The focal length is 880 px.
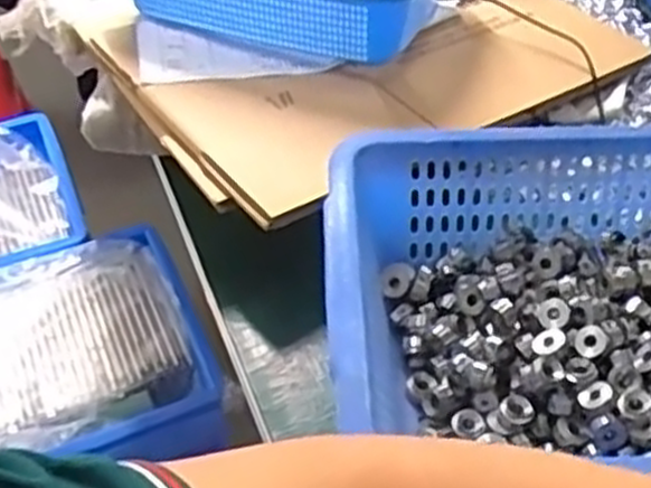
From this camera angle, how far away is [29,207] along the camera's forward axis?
4.027 feet

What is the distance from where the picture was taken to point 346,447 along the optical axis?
33.3 centimetres

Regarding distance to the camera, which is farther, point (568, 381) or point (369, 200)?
point (369, 200)

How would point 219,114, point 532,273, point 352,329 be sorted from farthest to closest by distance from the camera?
point 219,114, point 532,273, point 352,329

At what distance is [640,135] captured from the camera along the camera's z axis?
1.925ft

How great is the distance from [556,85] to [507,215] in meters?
0.160

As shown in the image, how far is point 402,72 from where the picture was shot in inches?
28.97

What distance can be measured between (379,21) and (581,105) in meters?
0.193

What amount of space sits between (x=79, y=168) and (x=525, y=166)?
46.00 inches

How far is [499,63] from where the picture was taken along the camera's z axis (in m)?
0.752

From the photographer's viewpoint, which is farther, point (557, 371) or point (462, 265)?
point (462, 265)

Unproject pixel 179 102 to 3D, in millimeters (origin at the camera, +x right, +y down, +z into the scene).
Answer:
(-119, -116, 726)

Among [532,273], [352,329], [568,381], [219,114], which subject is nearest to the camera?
[352,329]

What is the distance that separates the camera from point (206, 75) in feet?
2.413

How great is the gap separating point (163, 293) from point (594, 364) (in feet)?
2.238

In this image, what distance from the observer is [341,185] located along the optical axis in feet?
1.832

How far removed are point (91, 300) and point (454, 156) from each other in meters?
0.631

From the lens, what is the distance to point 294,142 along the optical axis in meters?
0.702

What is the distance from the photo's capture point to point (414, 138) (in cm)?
59.2

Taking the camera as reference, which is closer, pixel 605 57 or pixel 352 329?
pixel 352 329

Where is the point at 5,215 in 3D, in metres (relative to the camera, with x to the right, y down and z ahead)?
(-0.419, -0.039, 1.194)

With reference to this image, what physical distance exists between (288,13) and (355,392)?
1.276 ft

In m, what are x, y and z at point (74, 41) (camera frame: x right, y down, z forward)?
(-0.246, -0.200, 0.878)
